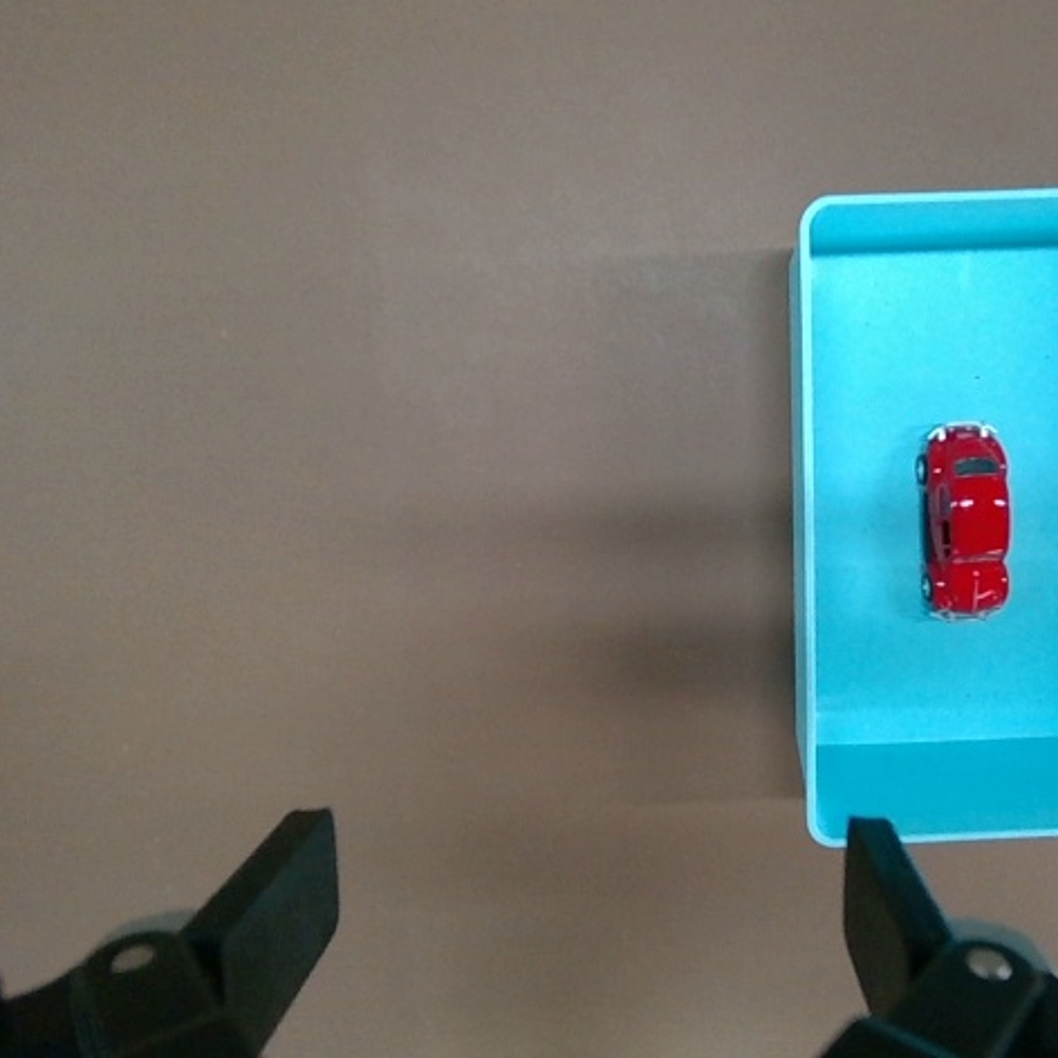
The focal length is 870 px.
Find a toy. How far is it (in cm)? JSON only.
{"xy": [960, 469], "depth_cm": 47.7}
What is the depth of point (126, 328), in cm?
49.7
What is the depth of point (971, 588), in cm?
48.6
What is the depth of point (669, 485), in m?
0.511
